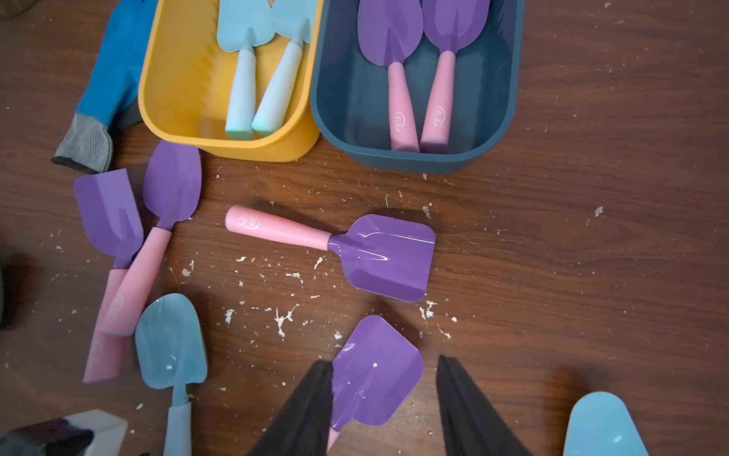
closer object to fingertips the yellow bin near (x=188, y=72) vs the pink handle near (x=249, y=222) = pink handle
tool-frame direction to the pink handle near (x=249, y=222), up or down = down
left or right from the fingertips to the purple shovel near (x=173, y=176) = left
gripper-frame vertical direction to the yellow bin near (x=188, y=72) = up
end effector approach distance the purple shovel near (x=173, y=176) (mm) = 227
